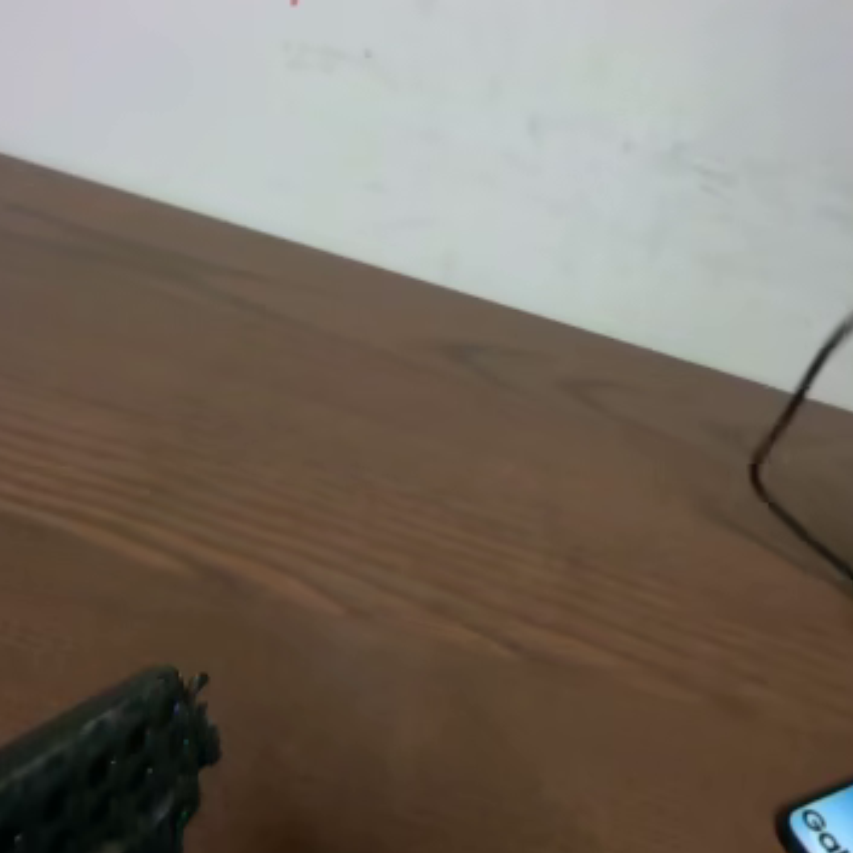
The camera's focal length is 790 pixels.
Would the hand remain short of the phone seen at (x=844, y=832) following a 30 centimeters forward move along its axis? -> No.
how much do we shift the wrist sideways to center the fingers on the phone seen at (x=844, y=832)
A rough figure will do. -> Right 0.11 meters.
